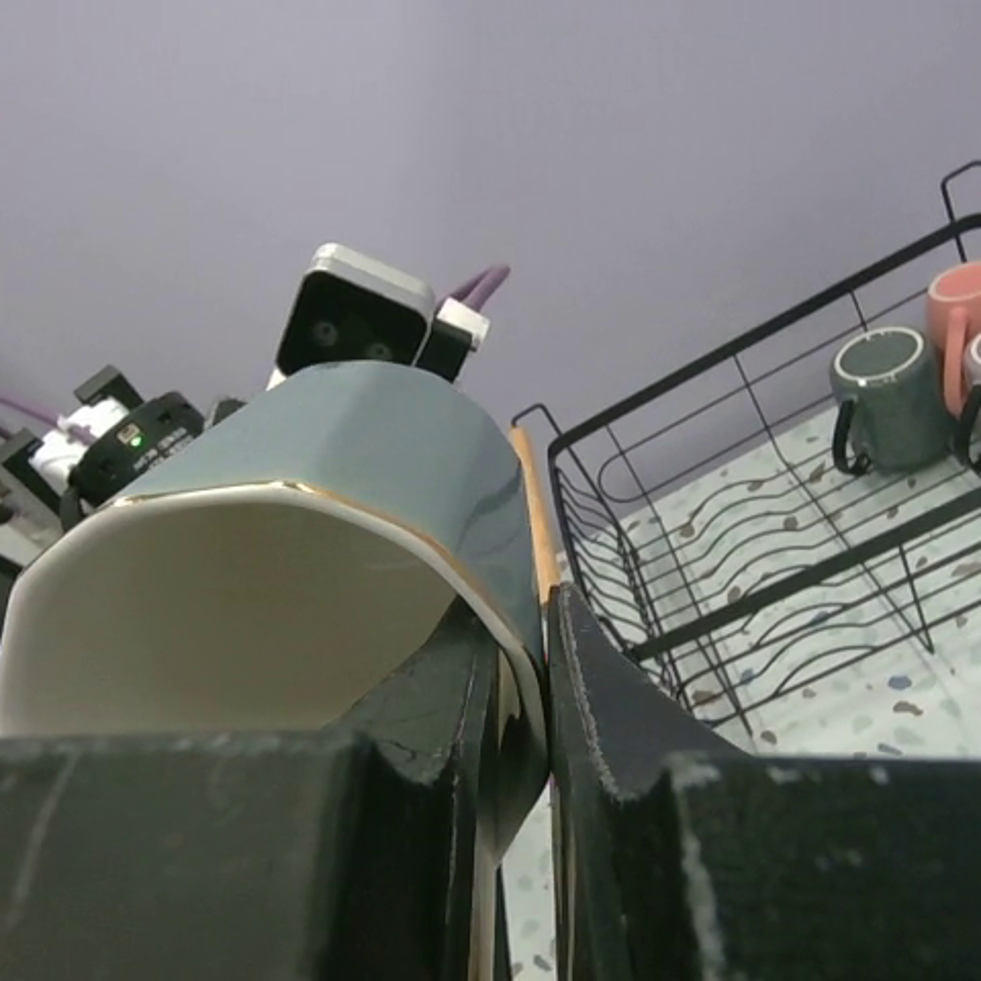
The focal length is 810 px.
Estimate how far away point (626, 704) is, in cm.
8.8
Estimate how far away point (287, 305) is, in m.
0.75
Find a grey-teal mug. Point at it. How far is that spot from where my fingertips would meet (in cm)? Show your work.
Where the fingertips would meet: at (523, 599), depth ≈ 14.9 cm
Grey-teal mug: at (894, 419), depth ≈ 65.8 cm
Ahead = object depth - fingertip depth = 65.8 - 14.9 = 50.9 cm
Right of the fingertips ≈ 29.9 cm
Down from the fingertips ≈ -8.6 cm
Straight-line distance = √(ahead² + right² + down²) = √(50.9² + 29.9² + (-8.6)²) = 59.7 cm
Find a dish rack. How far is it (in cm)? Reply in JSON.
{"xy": [749, 571], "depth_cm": 71.8}
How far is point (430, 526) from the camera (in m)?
0.10
